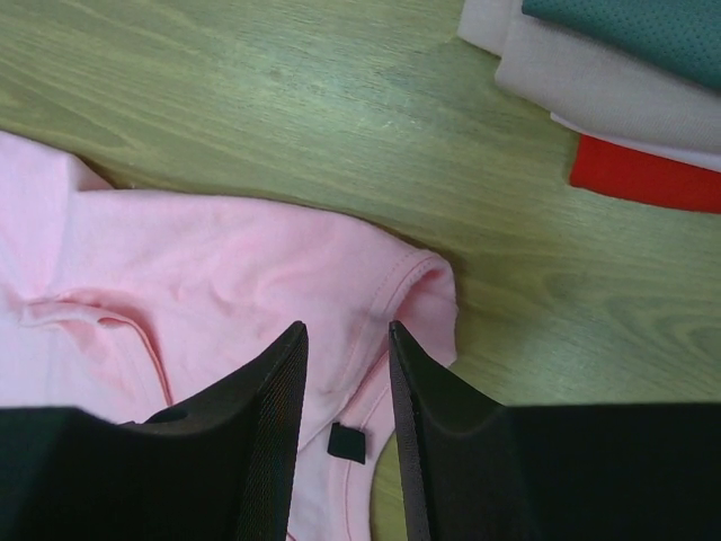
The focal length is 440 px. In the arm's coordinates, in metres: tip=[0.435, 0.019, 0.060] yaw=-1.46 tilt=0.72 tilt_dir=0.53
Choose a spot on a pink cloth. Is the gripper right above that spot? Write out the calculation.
Pink cloth: at (139, 295)
Spot straight below the gripper: (376, 303)
Gap right in the picture ≈ -0.134 m
Gap up in the picture ≈ -0.009 m
Picture right, in the arm's axes = (cos(yaw), sin(yaw)) = (cos(-1.46), sin(-1.46)) = (0.111, -0.994)
Picture up, in the arm's axes = (-sin(yaw), cos(yaw)) = (0.994, 0.111)
Move = gap right · picture right + gap up · picture up = -0.134 · (0.111, -0.994) + (-0.009) · (0.994, 0.111) = (-0.024, 0.132) m
Goal = tip + move = (0.435, 0.019) + (-0.024, 0.132) = (0.411, 0.151) m
Distance to move = √((-0.024)² + 0.132²) = 0.134 m
Lined up (within 0.02 m)? 0.134 ≥ 0.02, so no
